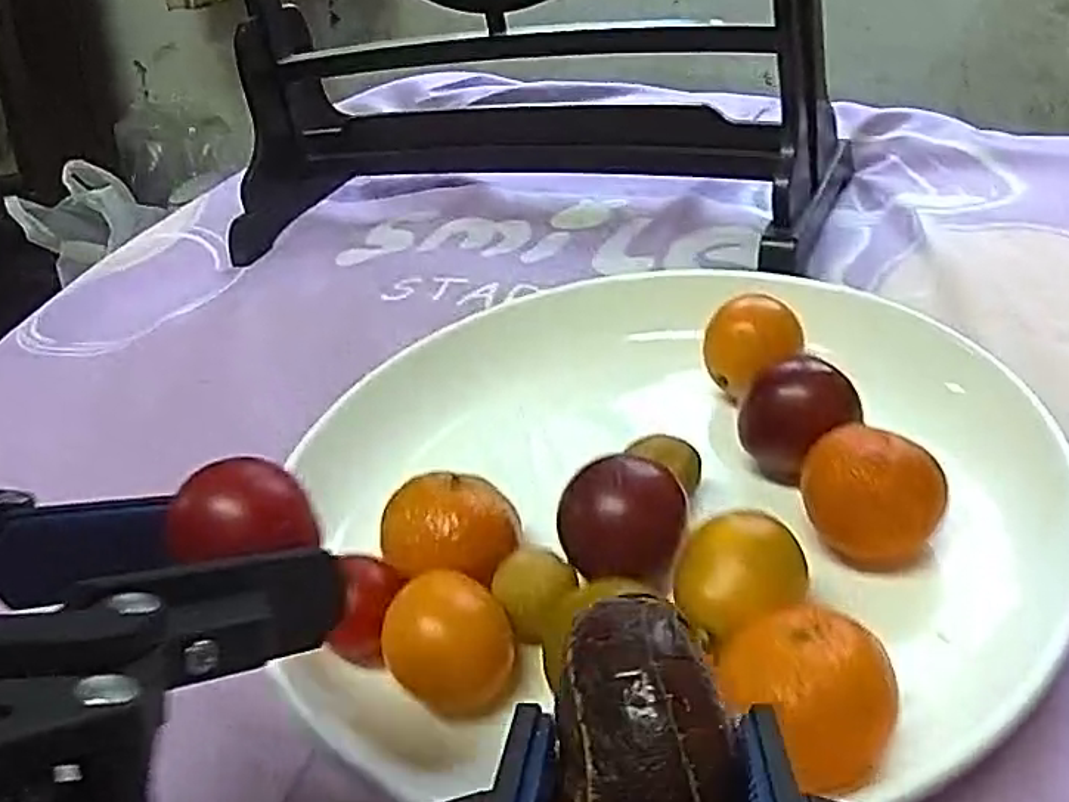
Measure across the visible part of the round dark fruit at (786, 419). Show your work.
Physical span ≈ 3.9 cm
Edge pixels: (751, 454), (838, 370)
Span in pixels = √((838 - 751)² + (454 - 370)²) = 121 px
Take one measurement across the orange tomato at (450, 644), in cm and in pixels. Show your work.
Physical span ≈ 3.4 cm
Edge pixels: (411, 692), (491, 595)
Span in pixels = √((491 - 411)² + (692 - 595)²) = 126 px
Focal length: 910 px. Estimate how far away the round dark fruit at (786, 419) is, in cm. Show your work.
Distance = focal length × physical span / span in pixels = 910 × 3.9 / 121 = 29.3 cm
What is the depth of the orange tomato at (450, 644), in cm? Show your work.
Distance = focal length × physical span / span in pixels = 910 × 3.4 / 126 = 24.6 cm
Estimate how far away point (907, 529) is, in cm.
25.8
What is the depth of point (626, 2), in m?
1.016
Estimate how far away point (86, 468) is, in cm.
36.5
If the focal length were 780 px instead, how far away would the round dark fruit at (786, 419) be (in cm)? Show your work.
Distance = focal length × physical span / span in pixels = 780 × 3.9 / 121 = 25.1 cm
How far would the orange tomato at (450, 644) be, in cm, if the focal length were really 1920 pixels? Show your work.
Distance = focal length × physical span / span in pixels = 1920 × 3.4 / 126 = 51.8 cm
